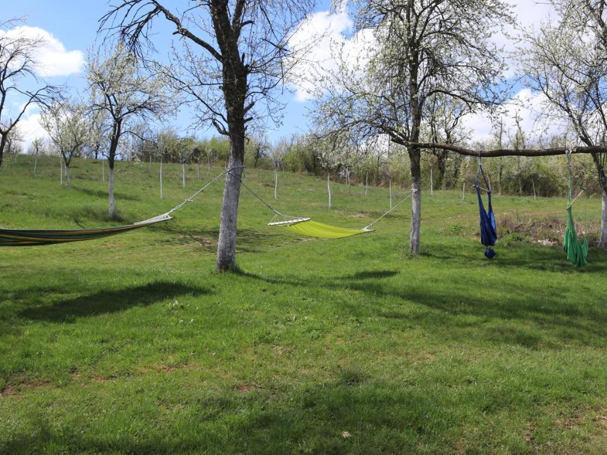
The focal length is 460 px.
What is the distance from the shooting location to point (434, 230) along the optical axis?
1809 cm

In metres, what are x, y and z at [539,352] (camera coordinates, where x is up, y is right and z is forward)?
(-1.67, 3.15, 6.21)

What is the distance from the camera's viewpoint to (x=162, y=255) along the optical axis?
1601 centimetres

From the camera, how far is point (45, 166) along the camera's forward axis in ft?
130

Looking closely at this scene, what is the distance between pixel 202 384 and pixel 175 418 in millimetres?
858

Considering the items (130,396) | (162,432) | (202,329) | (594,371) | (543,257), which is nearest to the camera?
(162,432)

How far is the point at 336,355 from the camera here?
5.92 meters

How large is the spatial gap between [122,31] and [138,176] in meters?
30.0

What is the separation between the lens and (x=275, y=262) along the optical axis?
14.0 m

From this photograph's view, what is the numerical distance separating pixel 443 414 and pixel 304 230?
7.65m

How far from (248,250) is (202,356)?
38.3ft

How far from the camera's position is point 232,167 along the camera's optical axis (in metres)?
10.1

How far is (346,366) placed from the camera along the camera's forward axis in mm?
5522

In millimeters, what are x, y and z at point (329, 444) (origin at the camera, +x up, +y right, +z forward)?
(-1716, 203, 3656)

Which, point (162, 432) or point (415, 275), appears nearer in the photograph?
point (162, 432)

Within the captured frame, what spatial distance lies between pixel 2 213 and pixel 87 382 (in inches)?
735

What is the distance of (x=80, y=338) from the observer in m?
6.01

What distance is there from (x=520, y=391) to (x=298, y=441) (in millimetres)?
2494

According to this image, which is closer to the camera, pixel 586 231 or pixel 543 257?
pixel 543 257

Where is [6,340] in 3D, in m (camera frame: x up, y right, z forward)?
(-1.43, -3.77, 5.76)

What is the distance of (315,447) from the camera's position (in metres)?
3.61

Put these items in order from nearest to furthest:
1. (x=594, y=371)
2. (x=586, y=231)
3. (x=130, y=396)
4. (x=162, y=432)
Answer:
(x=162, y=432) < (x=130, y=396) < (x=594, y=371) < (x=586, y=231)

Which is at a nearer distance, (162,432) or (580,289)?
(162,432)
